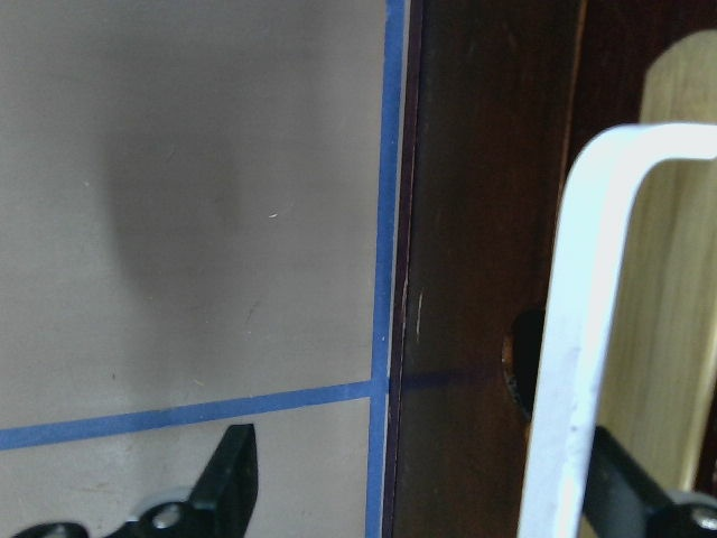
Which one is deeper in the image, the white handle located at (571, 337) or the surface at (427, 354)? Format: JSON
=> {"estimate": "surface at (427, 354)"}
Guess how far the drawer located at (482, 224) is from the lens. Give it in centimeters. A rough figure will do. Format: JSON
=> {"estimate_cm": 22}
Estimate the camera's range to the surface at (279, 71). Give it in centimeters. A rough figure will do. Format: JSON
=> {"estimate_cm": 25}
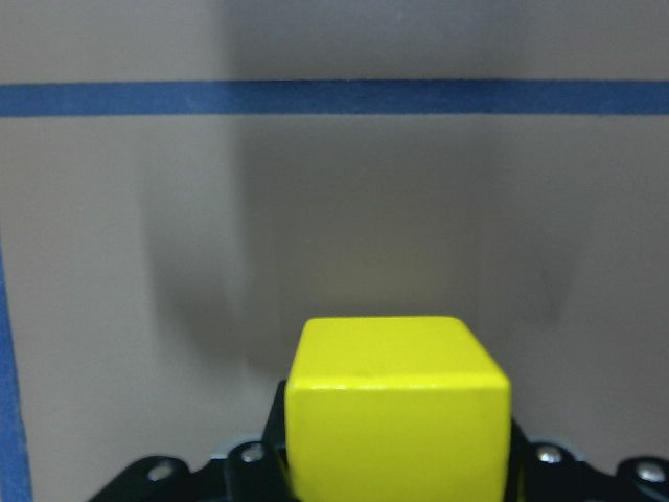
Which one is deeper in the image, the yellow block located at (397, 408) or the surface at (526, 265)? Format: JSON
=> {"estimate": "surface at (526, 265)"}
Guess how far the surface at (460, 108) is from the lens. Give it in centimeters. A rough figure will do. Format: JSON
=> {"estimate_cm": 15}
Estimate the camera's range to the surface at (107, 304). Give it in centimeters. A rough figure will do. Format: JSON
=> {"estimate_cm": 16}
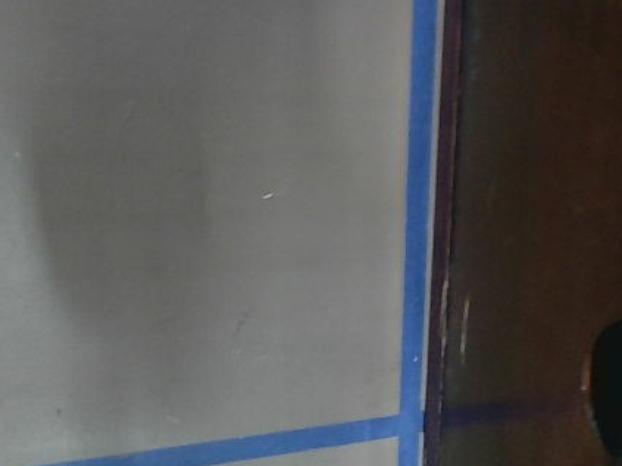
Guess how far the drawer located at (555, 193) is from the lens. Give it in centimeters. A rough figure will do. Format: JSON
=> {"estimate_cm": 22}
Estimate the camera's range to the surface at (584, 349). Give it in centimeters. A rough figure will do. Format: JSON
=> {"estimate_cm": 22}
